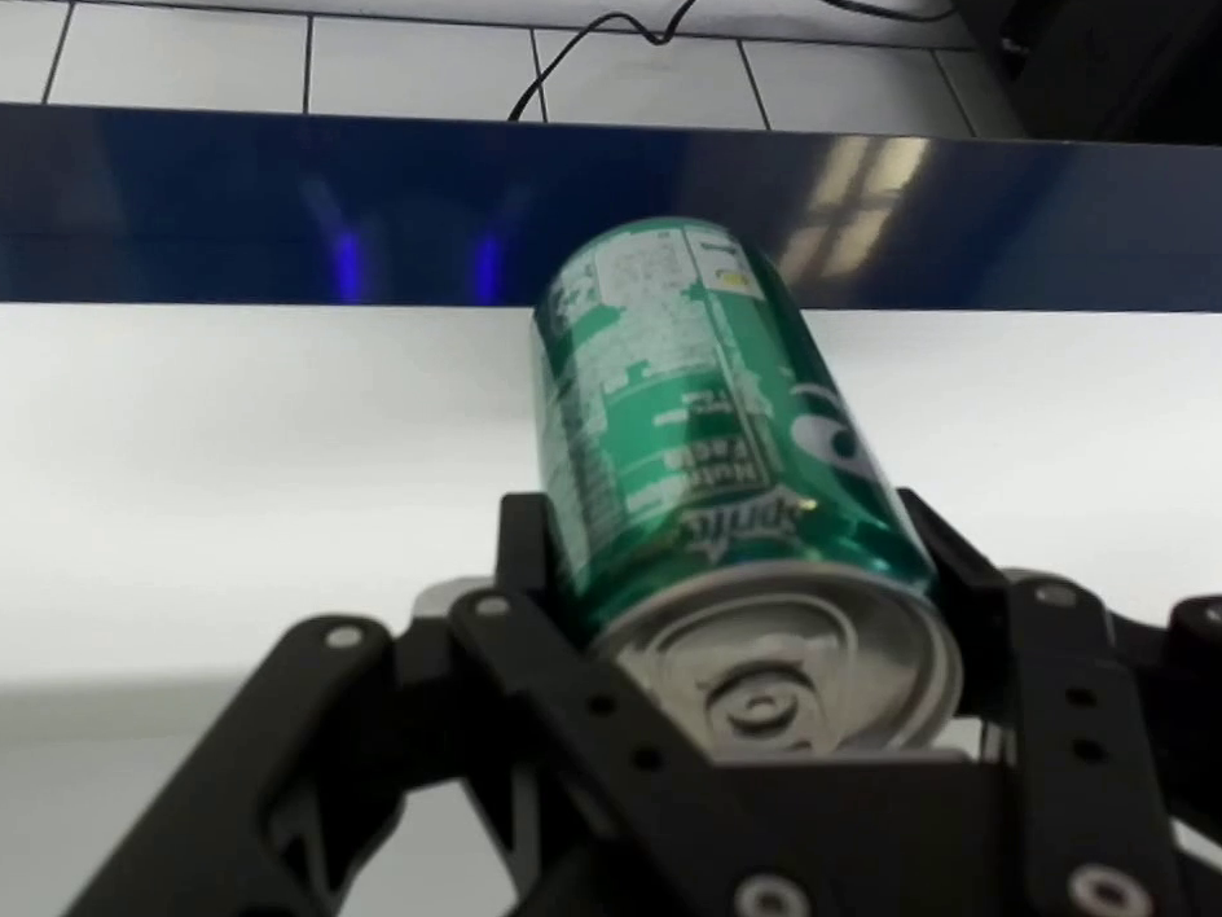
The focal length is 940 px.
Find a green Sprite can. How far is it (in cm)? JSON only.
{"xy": [748, 571], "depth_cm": 12.3}
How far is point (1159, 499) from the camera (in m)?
0.35
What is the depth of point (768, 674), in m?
0.13
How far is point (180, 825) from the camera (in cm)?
8.5
